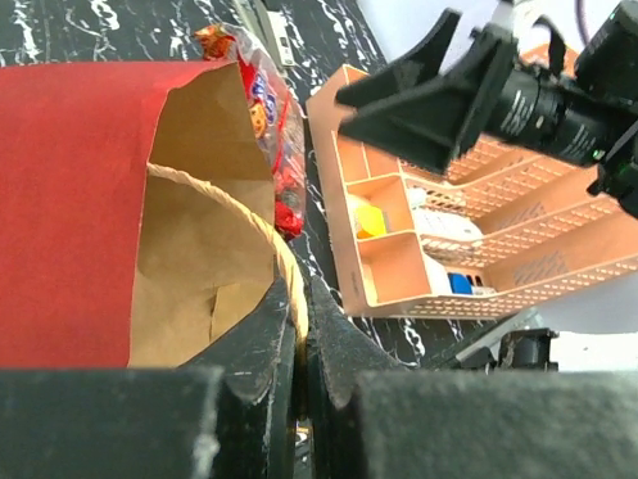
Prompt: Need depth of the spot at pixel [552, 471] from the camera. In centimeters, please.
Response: Approximately 3.0 centimeters

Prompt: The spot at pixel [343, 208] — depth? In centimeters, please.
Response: Approximately 63.6 centimeters

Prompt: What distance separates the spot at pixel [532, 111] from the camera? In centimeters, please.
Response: Approximately 36.1 centimeters

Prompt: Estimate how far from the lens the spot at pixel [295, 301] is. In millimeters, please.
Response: Approximately 115 millimeters

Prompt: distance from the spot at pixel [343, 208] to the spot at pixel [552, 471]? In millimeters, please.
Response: Approximately 608 millimeters

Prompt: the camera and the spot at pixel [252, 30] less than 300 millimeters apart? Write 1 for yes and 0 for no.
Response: 0

